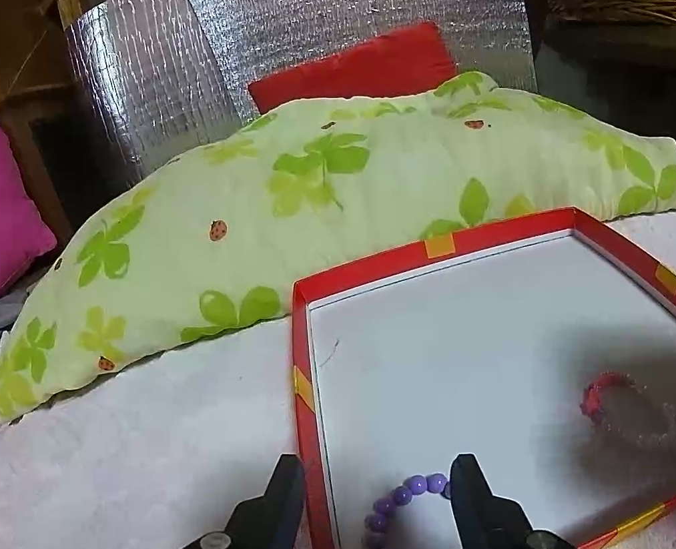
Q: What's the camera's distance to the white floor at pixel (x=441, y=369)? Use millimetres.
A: 239 mm
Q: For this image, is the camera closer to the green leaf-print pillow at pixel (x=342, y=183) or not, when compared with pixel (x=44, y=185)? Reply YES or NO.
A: YES
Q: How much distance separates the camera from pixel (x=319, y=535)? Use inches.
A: 5.8 in
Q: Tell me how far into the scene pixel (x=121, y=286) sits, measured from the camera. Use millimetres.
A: 352 mm
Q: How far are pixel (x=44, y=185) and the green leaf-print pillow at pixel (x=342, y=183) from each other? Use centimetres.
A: 70.2 cm
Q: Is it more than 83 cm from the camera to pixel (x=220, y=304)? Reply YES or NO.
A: NO
